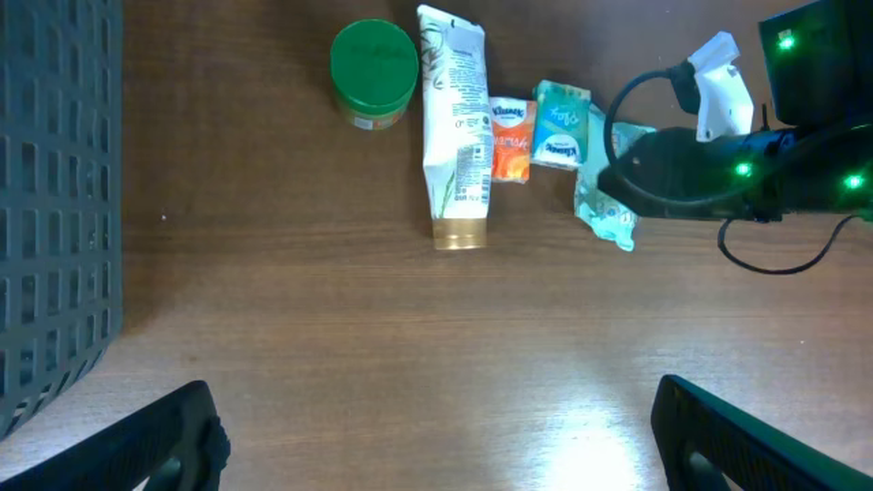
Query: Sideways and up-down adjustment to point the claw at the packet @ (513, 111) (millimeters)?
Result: Right: 69 mm, up: 5 mm
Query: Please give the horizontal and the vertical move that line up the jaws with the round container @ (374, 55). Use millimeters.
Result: Left: 47 mm, up: 56 mm
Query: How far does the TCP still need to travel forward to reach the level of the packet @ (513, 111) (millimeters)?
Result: 349 mm
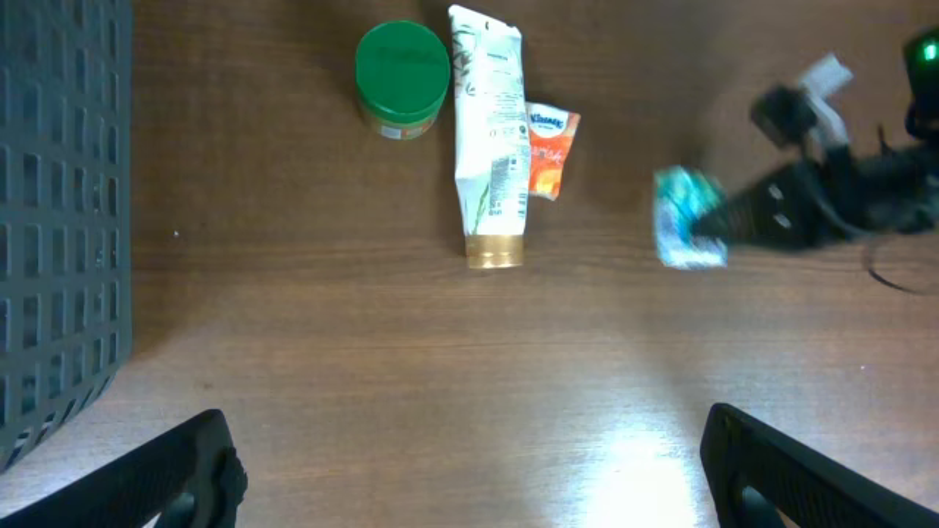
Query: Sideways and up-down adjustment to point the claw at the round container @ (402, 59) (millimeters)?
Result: Left: 47 mm, up: 56 mm
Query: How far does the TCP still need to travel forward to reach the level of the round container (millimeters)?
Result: 286 mm
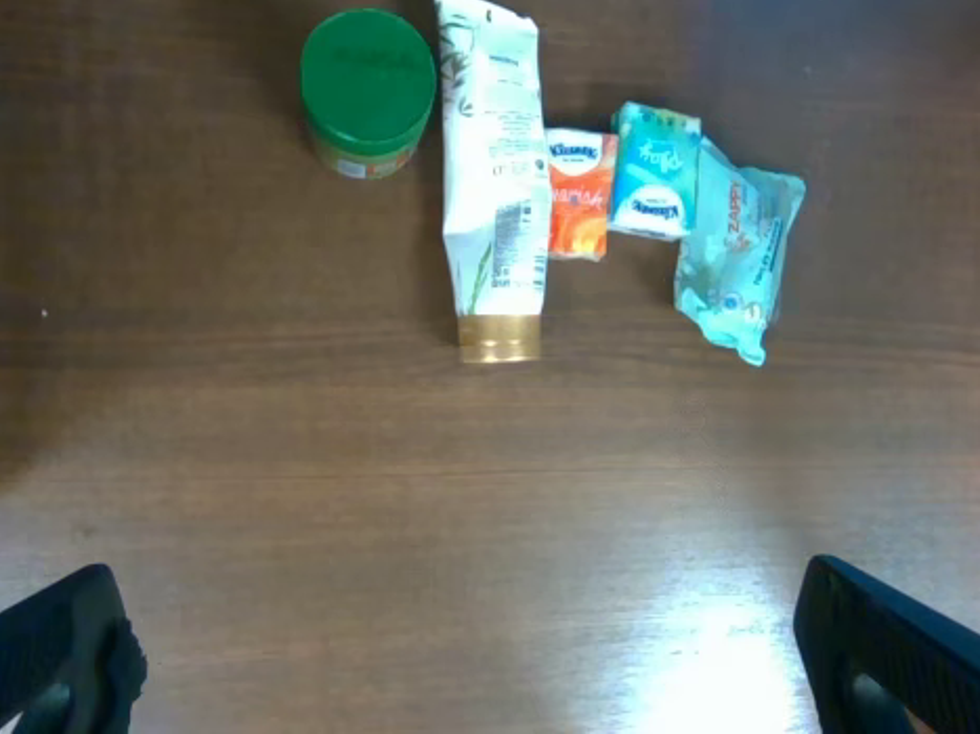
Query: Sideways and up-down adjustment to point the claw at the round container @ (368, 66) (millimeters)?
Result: Left: 48 mm, up: 55 mm
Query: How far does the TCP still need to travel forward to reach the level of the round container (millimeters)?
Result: 286 mm
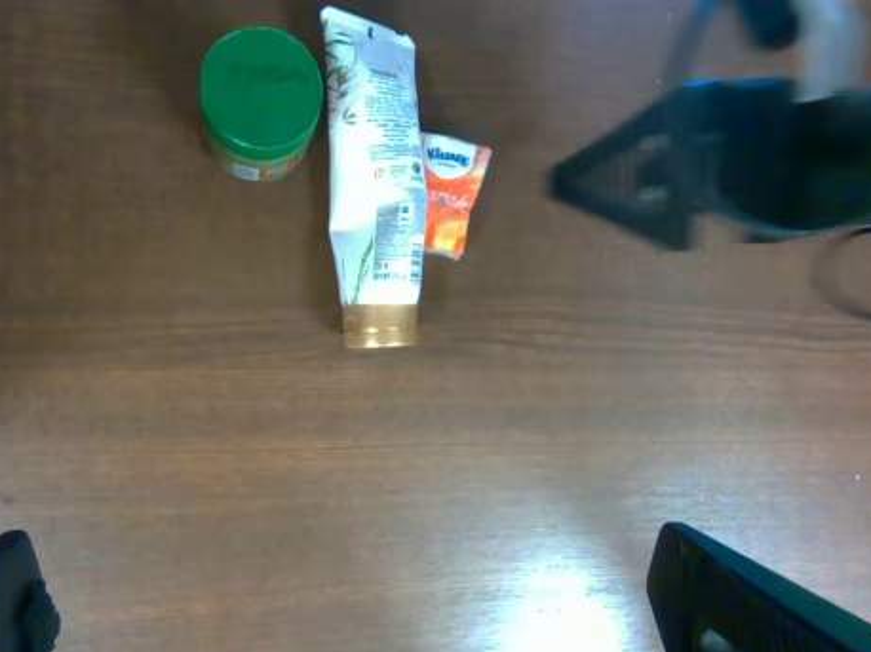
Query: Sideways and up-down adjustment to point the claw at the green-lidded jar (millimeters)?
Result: Left: 47 mm, up: 55 mm
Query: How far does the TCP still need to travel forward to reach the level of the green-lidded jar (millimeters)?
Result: 287 mm
